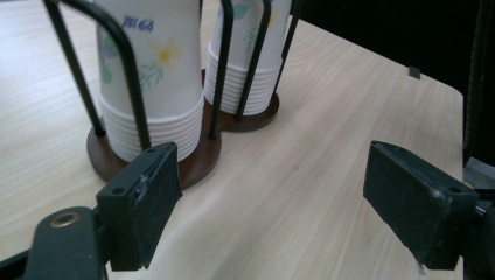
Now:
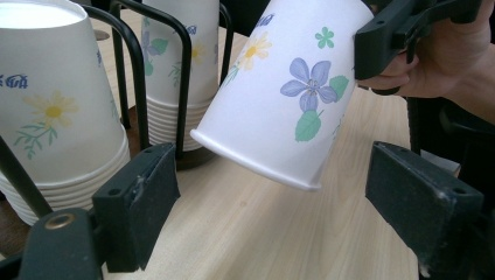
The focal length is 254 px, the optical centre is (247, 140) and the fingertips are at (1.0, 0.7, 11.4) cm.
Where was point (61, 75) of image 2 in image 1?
[176, 23]
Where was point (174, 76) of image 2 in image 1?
[248, 41]
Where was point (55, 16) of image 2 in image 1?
out of view
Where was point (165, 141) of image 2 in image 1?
[228, 104]
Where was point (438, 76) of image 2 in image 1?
out of view
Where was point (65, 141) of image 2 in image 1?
[167, 84]
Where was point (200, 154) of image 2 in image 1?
[260, 118]
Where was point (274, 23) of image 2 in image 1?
out of view
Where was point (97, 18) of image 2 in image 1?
out of view
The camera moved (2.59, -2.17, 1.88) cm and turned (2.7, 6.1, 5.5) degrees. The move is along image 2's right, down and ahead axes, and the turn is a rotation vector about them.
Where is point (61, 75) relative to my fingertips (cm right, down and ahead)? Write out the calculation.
Match in image 1: (176, 23)
Lens distortion: small
Corrected for the turn = (176, 23) rotated by (-2.7, -6.1, -5.5) degrees = (137, 42)
Shift in x = 137 - 61 = 76 px
Pixels from centre = 137 - 247 = -110 px
Depth = (focal length · move right - pixels from centre · move ahead) / shift = (254 · 2.59 - (-110) · 1.88) / 76 = (657.86 - (-206.8)) / 76 = 864.66 / 76 = 11.4 cm
Right of the camera ≈ -8.5 cm
Down from the camera ≈ -3.0 cm
From the fingertips = (right, down, depth) - fingertips = (-8.5, -3.0, 11.4) - (1.0, 0.7, 11.4) = (-9.5, -3.7, 0.0) cm
If I closed now, would that point be between the fingertips? no
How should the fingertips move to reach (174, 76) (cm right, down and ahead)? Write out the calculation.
Match in image 1: (248, 41)
Lens distortion: small
Corrected for the turn = (248, 41) rotated by (-2.7, -6.1, -5.5) degrees = (212, 56)
Shift in x = 212 - 174 = 38 px
Pixels from centre = 212 - 247 = -35 px
Depth = (focal length · move right - pixels from centre · move ahead) / shift = (254 · 2.59 - (-35) · 1.88) / 38 = (657.86 - (-65.8)) / 38 = 723.66 / 38 = 19.0 cm
Right of the camera = (x - centre x) · depth / focal length = (174 - 247) · 19.0 / 254 = -5.5 cm
Down from the camera = (y - centre y) · depth / focal length = (76 - 140) · 19.0 / 254 = -4.8 cm
From the fingertips = (right, down, depth) - fingertips = (-5.5, -4.8, 19.0) - (1.0, 0.7, 11.4) = (-6.5, -5.5, 7.6) cm
If I closed now, would that point be between the fingertips? no
